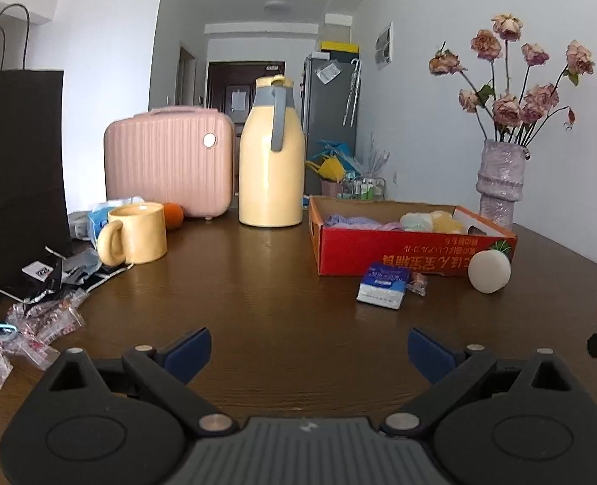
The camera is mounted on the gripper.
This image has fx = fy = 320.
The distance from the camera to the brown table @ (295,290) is 39 cm.
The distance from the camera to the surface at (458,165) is 128 cm.
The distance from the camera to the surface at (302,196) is 66 cm.
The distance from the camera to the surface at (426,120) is 158 cm.
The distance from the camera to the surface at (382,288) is 35 cm.
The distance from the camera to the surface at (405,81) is 182 cm.
